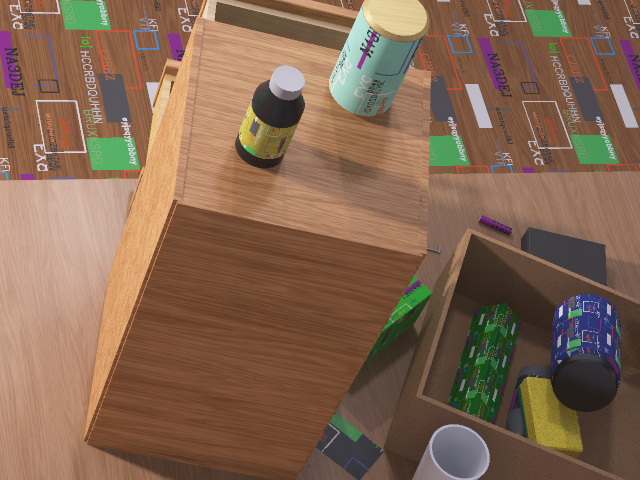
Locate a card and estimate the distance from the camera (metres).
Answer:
[348, 447], 2.145 metres

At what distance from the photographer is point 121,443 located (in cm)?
204.6

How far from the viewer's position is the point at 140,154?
3297 mm

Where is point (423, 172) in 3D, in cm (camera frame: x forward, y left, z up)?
(179.7, -10.1, 6.6)

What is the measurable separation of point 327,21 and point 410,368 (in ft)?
1.631

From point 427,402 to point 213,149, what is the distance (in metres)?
0.477

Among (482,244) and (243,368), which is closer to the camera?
(243,368)

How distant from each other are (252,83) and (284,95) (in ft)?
0.444

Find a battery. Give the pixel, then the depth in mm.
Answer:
(495, 225), 2392 mm

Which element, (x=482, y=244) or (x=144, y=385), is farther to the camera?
(x=482, y=244)

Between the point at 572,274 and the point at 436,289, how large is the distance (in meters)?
0.170

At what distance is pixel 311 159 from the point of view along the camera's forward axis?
1767mm

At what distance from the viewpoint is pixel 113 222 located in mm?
2235

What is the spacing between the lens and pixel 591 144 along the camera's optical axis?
362.6 centimetres

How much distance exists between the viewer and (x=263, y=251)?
68.67 inches

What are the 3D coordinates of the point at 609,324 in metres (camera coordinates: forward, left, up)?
(2.182, -0.342, -0.100)

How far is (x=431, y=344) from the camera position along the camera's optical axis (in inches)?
83.40

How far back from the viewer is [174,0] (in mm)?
3533

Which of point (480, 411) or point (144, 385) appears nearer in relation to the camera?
point (144, 385)
